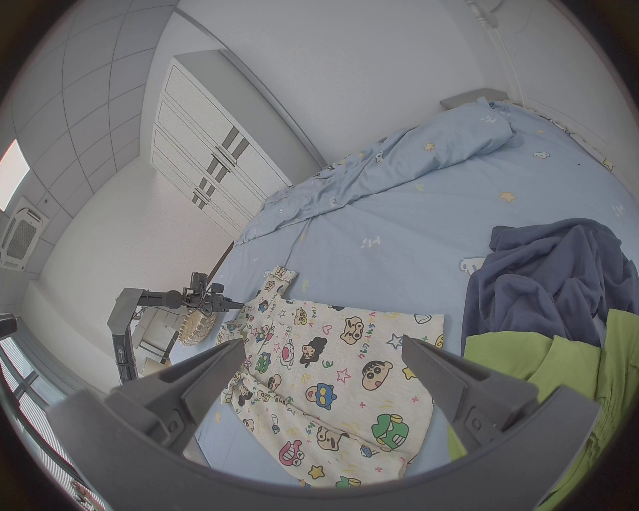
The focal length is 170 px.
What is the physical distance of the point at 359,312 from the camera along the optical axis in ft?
0.980

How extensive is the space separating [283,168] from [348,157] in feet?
2.294

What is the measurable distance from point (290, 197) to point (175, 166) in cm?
176.3

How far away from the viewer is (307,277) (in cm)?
47.0

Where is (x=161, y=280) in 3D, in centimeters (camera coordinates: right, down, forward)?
(-281.5, 43.9, 239.1)

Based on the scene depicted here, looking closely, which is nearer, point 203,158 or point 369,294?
point 369,294

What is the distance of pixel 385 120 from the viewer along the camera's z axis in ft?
3.617

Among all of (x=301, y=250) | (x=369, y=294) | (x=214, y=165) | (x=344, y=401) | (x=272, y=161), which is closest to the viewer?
(x=344, y=401)

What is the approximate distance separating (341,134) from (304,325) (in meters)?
1.575

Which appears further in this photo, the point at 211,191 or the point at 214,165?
the point at 211,191

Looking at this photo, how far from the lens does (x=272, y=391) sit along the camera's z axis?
10.82 inches

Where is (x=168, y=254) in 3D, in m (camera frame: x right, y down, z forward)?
(-2.593, -0.035, 2.388)

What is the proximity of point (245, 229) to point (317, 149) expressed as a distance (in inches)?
40.49

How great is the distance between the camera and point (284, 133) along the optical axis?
1.314 meters

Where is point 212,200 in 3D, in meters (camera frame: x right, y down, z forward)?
(-1.277, -0.671, 1.815)

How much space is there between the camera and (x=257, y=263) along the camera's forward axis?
77.0cm

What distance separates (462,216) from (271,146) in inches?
54.11

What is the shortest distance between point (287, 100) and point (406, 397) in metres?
1.876

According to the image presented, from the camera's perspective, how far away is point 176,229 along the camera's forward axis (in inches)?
93.77

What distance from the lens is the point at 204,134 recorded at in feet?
3.612

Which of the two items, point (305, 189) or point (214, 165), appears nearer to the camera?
point (305, 189)

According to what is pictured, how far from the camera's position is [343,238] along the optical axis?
1.580ft

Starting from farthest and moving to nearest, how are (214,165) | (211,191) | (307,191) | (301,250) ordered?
(211,191) → (214,165) → (307,191) → (301,250)
